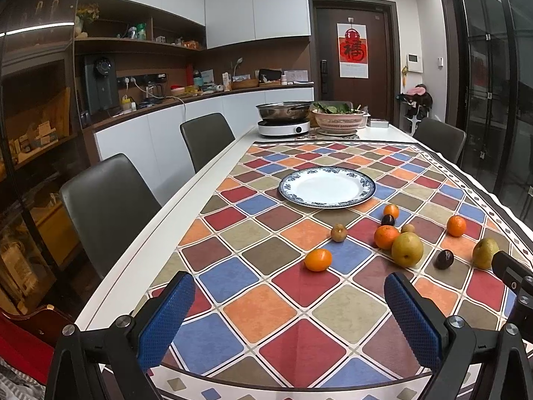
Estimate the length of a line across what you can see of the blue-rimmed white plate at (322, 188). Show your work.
True size ≈ 21.8 cm
Edges: (279, 187), (375, 187)
Size in the image = 375 - 279 = 96 px
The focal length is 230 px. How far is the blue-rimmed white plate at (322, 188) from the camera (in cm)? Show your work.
Distance = focal length × true size / size in the image = 230 × 21.8 / 96 = 52.2 cm
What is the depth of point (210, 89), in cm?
202.5
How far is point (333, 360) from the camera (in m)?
0.194
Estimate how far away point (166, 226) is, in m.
0.428
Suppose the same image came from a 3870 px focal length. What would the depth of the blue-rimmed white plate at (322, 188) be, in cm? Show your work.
Distance = focal length × true size / size in the image = 3870 × 21.8 / 96 = 878.8 cm
